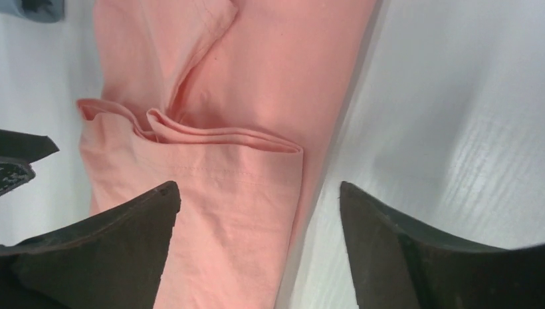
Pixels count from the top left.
* **farther target (point (171, 19), point (72, 162)):** point (72, 162)
* **line length point (8, 184) to point (222, 96) (inches):** 5.3
* **point (8, 184) depth (from camera) (inches):** 6.3
* **more distant: point (222, 96) or point (514, 124):** point (222, 96)
* **3D dist point (72, 162) to point (212, 267) (inches):** 8.9
* **point (212, 267) camera range (inches):** 8.1
